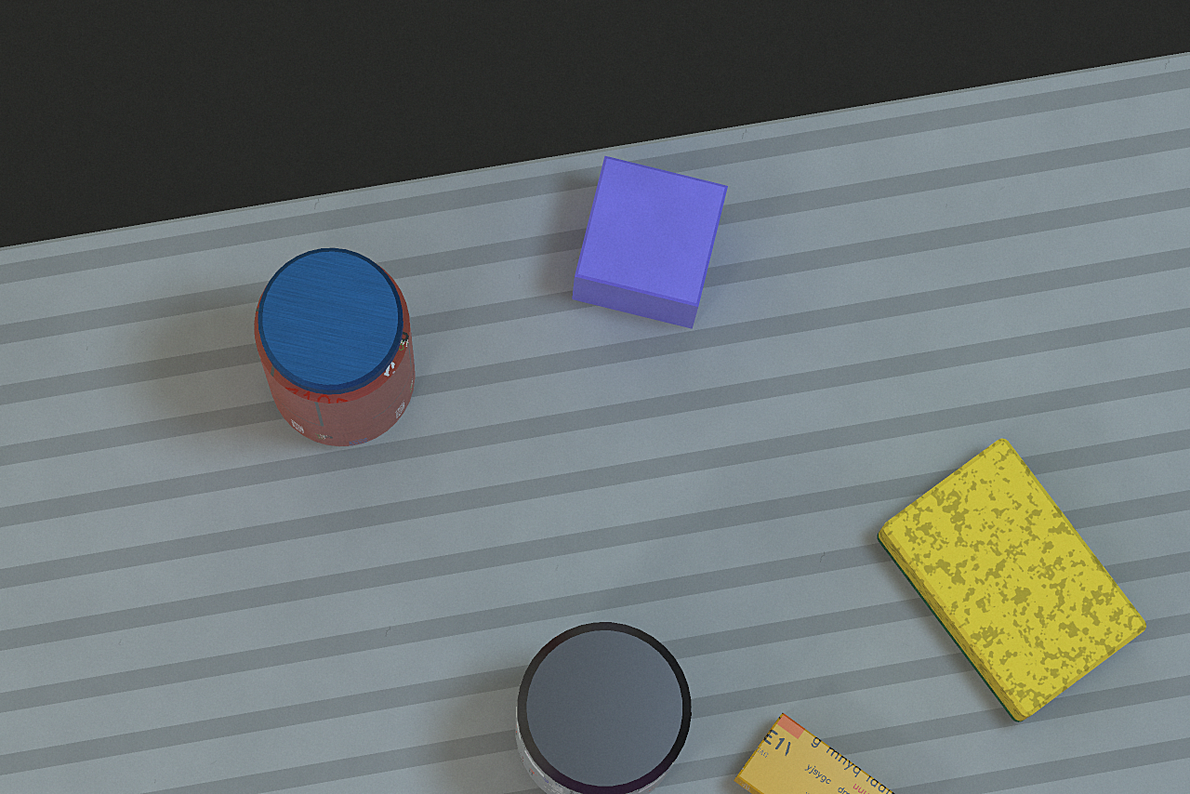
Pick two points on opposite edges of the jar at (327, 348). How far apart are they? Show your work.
Actual size ~ 6.4 cm
Opposite edges: (262, 363), (410, 330)
Apparent size = sqrt((410 - 262)**2 + (363 - 330)**2) = 152 px
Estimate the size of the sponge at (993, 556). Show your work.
Actual size ~ 10.6 cm
Opposite edges: (938, 483), (1082, 675)
Apparent size = sqrt((1082 - 938)**2 + (675 - 483)**2) = 240 px
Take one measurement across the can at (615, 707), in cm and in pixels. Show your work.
Actual size ~ 7.3 cm
Opposite edges: (517, 707), (691, 707)
Apparent size = 691 - 517 = 174 px
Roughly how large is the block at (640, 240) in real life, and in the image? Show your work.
Actual size ~ 5.6 cm
Opposite edges: (586, 227), (709, 257)
Apparent size = sqrt((709 - 586)**2 + (257 - 227)**2) = 127 px
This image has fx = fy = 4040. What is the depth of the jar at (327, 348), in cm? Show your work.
Distance from the camera = focal length * actual size / apparent size = 4040 * 6.4 / 152 = 170.1 cm
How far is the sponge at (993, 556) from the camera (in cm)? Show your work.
Distance from the camera = focal length * actual size / apparent size = 4040 * 10.6 / 240 = 178.4 cm
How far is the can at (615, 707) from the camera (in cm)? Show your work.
Distance from the camera = focal length * actual size / apparent size = 4040 * 7.3 / 174 = 169.5 cm
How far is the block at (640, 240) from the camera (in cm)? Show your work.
Distance from the camera = focal length * actual size / apparent size = 4040 * 5.6 / 127 = 178.1 cm
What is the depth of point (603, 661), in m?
1.710
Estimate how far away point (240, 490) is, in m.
1.829
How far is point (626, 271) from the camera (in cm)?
179.2
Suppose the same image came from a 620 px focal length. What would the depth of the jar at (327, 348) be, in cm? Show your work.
Distance from the camera = focal length * actual size / apparent size = 620 * 6.4 / 152 = 26.1 cm
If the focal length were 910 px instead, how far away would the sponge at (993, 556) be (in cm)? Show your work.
Distance from the camera = focal length * actual size / apparent size = 910 * 10.6 / 240 = 40.2 cm
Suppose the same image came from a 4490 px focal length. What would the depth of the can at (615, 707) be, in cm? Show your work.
Distance from the camera = focal length * actual size / apparent size = 4490 * 7.3 / 174 = 188.4 cm
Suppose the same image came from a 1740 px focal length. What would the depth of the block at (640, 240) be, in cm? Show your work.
Distance from the camera = focal length * actual size / apparent size = 1740 * 5.6 / 127 = 76.7 cm
